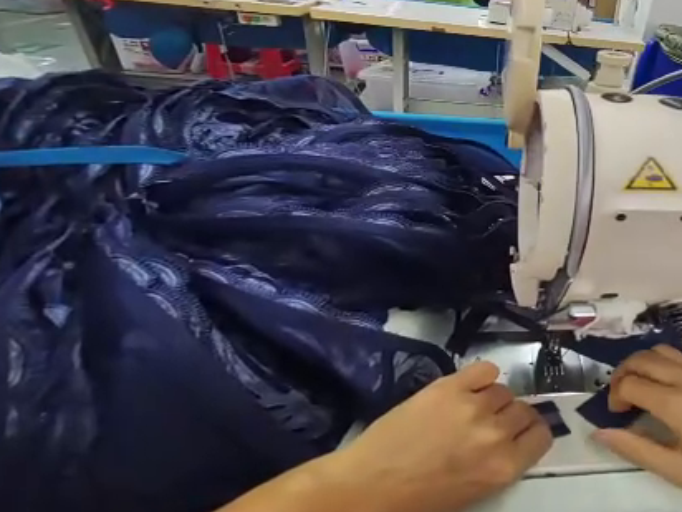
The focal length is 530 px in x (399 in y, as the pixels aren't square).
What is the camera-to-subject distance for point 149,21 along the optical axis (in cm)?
207.5

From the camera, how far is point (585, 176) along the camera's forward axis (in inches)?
6.97

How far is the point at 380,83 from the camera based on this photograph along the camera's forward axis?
8.485 feet

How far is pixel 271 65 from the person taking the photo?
10.244 ft

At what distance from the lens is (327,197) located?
14.21 inches

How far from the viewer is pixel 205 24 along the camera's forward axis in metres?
2.031

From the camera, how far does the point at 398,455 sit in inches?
10.43

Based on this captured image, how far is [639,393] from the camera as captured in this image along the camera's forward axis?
27.3 cm

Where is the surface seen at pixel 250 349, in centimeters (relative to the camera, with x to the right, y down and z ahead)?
(-3.8, 5.9, 31.4)

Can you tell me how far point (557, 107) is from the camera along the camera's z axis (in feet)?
0.613

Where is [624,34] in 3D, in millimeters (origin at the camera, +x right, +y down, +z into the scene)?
(966, -1089, 1641)

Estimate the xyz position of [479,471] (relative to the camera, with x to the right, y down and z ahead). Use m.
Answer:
(0.060, 0.126, 0.250)
